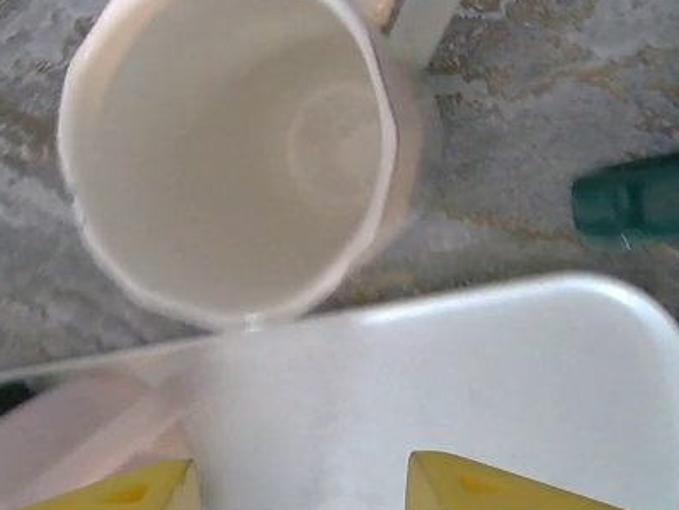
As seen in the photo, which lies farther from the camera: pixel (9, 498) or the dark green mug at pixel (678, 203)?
Pixel (9, 498), it's more distant.
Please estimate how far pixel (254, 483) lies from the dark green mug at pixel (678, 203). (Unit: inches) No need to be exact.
Best guess: 8 in.
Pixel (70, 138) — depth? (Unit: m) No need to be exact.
The depth is 0.16 m.
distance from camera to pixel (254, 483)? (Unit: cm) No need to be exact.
The camera is 28 cm from pixel (254, 483).
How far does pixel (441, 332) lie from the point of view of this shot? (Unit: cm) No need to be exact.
25 cm or so.
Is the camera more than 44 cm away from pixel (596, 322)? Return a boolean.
false
